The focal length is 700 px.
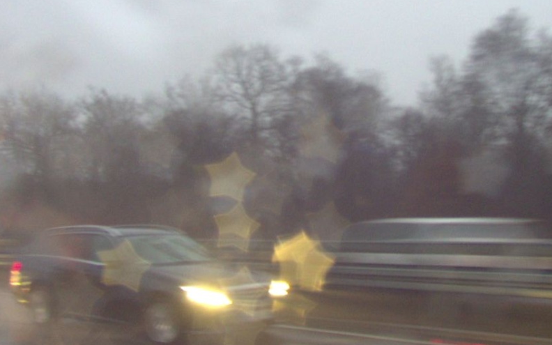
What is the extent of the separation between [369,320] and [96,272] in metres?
4.01

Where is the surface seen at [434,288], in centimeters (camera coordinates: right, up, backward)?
(238, -169, -1034)

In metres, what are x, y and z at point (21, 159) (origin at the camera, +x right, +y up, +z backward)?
(-28.76, 1.44, -78.86)

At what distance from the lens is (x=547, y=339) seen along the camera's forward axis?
8.58 m

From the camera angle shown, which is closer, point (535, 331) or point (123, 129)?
point (535, 331)

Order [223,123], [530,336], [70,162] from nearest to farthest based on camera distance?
[530,336] < [223,123] < [70,162]

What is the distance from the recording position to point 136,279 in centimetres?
990

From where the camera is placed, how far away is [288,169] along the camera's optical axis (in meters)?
49.9

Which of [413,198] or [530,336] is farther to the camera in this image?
[413,198]

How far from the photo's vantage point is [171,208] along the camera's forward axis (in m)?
58.2

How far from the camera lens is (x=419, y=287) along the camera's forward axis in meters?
10.5

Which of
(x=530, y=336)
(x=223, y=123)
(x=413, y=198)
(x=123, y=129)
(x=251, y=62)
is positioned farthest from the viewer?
(x=123, y=129)

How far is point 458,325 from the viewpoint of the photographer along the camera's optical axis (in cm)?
948

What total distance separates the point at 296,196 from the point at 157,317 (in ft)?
124

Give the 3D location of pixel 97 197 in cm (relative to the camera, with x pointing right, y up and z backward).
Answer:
(-1752, -243, -6810)

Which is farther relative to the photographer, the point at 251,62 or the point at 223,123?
the point at 223,123

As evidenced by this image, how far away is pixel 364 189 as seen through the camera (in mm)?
44390

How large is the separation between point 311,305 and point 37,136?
207ft

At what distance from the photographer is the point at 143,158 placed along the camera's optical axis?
55043mm

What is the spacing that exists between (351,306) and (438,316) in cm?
140

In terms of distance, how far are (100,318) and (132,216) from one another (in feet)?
158

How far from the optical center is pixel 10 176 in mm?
70378

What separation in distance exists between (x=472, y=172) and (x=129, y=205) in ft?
105
